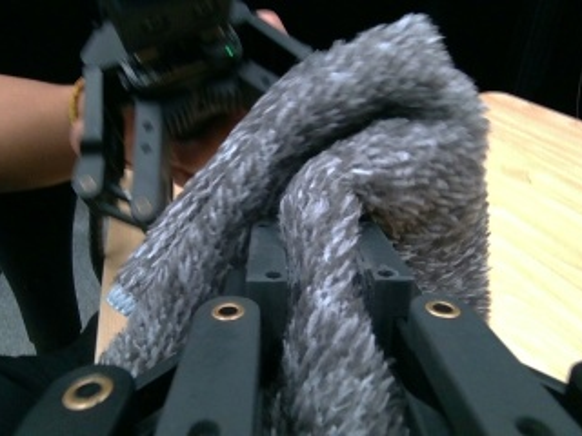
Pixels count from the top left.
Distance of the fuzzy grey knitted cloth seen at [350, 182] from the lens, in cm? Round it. 9 cm
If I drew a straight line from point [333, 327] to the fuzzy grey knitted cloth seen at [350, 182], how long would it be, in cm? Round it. 3 cm
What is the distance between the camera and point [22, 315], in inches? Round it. 18 in
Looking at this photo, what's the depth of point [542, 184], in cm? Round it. 40 cm
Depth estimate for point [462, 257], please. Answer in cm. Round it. 10 cm
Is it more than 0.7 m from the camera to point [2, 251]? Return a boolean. false
